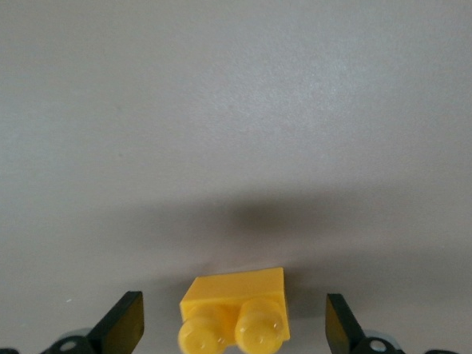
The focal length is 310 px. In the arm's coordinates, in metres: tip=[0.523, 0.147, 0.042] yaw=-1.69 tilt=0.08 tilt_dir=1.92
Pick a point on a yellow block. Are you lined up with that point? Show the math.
Yellow block: at (238, 308)
Going straight down, the gripper lands at: (246, 262)
Gap right in the picture ≈ -0.001 m
Gap up in the picture ≈ -0.013 m
Picture right, in the arm's axes = (cos(yaw), sin(yaw)) = (cos(-1.69), sin(-1.69)) = (-0.119, -0.993)
Picture up, in the arm's axes = (-sin(yaw), cos(yaw)) = (0.993, -0.119)
Move = gap right × picture right + gap up × picture up = -0.001 × (-0.119, -0.993) + (-0.013) × (0.993, -0.119) = (-0.013, 0.003) m
Target = tip + move = (0.523, 0.147) + (-0.013, 0.003) = (0.510, 0.150) m
Length of the move = √((-0.013)² + 0.003²) = 0.013 m
Lined up (within 0.02 m)? 0.013 < 0.02, so yes
